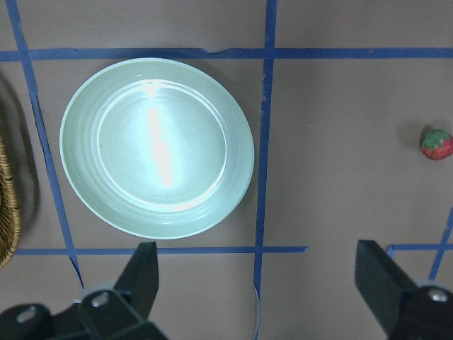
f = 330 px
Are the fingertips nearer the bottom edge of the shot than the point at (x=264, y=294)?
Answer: no
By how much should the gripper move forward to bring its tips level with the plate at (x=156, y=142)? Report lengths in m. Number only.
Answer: 0.20
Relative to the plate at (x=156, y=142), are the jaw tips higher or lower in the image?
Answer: lower
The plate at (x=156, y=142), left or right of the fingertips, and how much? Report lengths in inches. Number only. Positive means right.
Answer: -4
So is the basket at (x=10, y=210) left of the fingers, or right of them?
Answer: left
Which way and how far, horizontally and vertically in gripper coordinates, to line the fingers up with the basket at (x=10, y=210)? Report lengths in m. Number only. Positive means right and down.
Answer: [-0.25, 0.04]
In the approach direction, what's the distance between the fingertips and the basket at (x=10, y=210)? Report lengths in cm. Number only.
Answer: 18
